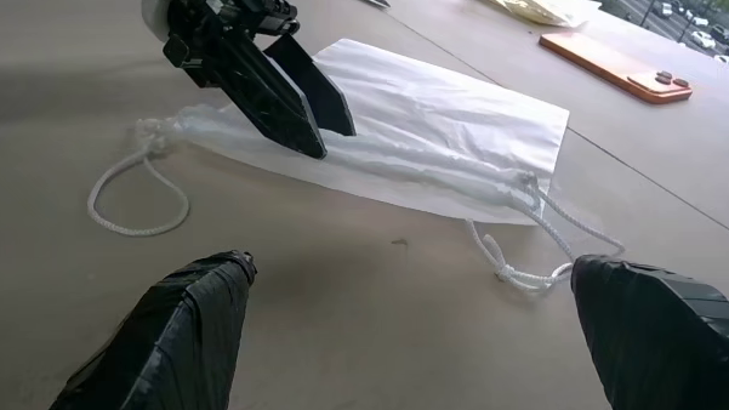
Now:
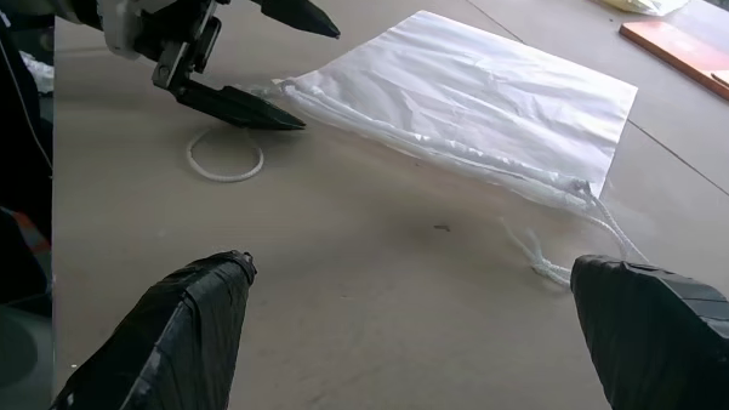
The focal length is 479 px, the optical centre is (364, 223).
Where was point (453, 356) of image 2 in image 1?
[430, 377]
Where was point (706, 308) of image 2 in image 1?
on the gripper
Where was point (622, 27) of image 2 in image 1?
[541, 38]
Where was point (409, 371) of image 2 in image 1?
[387, 401]
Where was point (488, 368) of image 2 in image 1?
[468, 385]
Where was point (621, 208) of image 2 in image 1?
[570, 207]
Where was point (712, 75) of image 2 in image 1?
[628, 78]
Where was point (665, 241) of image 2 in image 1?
[615, 236]
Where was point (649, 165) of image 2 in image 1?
[588, 164]
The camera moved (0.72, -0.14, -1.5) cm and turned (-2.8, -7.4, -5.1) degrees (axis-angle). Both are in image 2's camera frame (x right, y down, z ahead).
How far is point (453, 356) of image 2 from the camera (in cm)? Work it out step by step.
Same point in image 1: (430, 377)
Lens distortion: small
Without the rotation = (430, 377) rotated by (2.8, 7.4, 5.1) degrees = (480, 363)
Parallax in x = 480 − 453 = 27 px
Pixels from centre = 480 − 364 = 116 px
Depth = (focal length × move right − pixels from centre × move ahead) / parallax = (479 × 0.72 − 116 × (-1.5)) / 27 = (344.88 − (-174)) / 27 = 518.88 / 27 = 19.2 cm
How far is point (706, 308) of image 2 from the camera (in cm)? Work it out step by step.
Same point in image 1: it moves with the camera, so can't triangulate
Depth ≈ 6.7 cm
